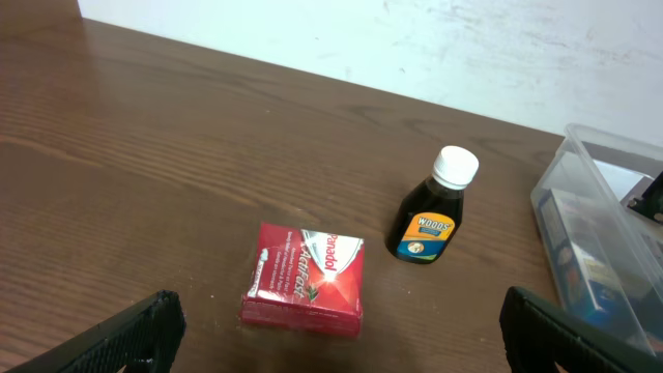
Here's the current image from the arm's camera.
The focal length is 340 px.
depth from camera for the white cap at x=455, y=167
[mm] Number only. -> 249
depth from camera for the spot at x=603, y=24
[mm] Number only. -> 481
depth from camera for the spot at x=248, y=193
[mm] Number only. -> 343
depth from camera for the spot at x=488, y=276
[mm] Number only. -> 316
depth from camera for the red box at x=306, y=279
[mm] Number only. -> 239
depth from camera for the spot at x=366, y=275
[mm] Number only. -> 293
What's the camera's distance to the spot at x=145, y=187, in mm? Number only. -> 324
